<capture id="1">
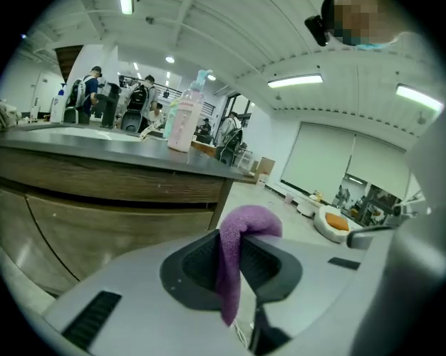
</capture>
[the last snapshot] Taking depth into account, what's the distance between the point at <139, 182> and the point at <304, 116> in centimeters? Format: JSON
{"result_cm": 414}

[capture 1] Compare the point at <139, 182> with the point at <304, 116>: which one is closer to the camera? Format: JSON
{"result": "point at <139, 182>"}

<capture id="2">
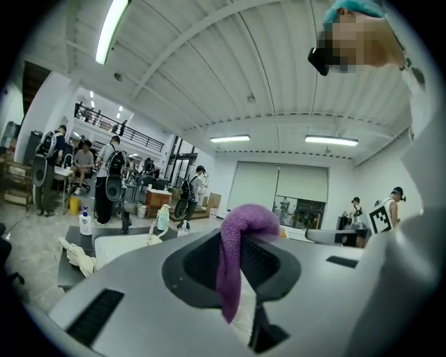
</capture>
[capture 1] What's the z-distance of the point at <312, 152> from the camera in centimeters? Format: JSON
{"result_cm": 254}

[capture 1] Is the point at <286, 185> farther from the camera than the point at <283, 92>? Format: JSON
{"result": true}

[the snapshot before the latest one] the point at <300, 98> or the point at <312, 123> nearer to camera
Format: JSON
{"result": "point at <300, 98>"}

